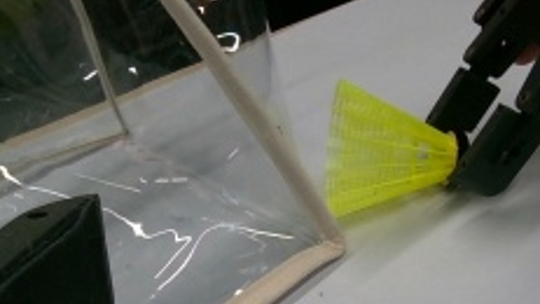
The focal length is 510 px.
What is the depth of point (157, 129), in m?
0.385
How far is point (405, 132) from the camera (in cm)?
23.2
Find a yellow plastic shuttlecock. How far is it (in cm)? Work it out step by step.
Location: (389, 153)
Opposite edges: (353, 211), (403, 110)
Apparent span = sqrt((403 - 353)**2 + (211 - 110)**2) = 113 px
Real span ~ 5.2 cm
Distance = focal length * real span / apparent span = 510 * 5.2 / 113 = 23.5 cm
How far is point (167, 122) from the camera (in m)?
0.395
